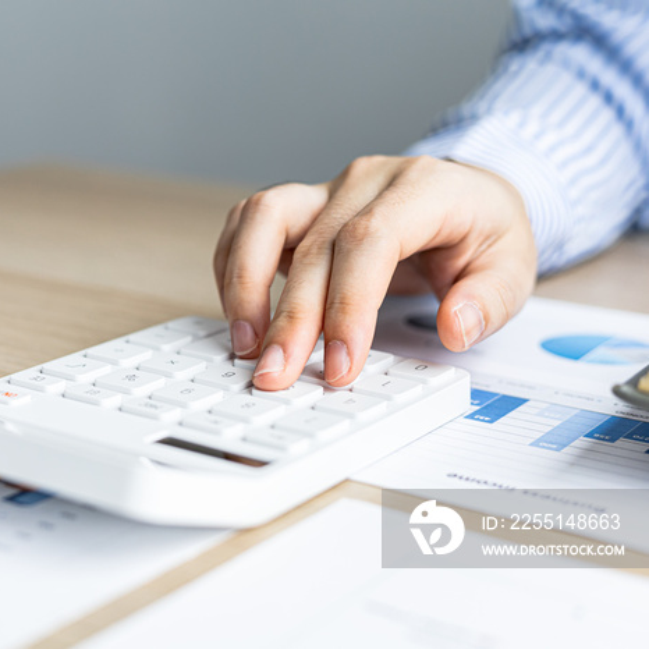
1. The length of the rounded calculator key @ x=351, y=405 is what?
1.9 centimeters.
2. The white calculator @ x=167, y=424 is how far from the camera?
39.0 centimeters.
3. Which one is more in the foreground, the shirt cuff @ x=517, y=171 or the rounded calculator key @ x=351, y=405?
The rounded calculator key.
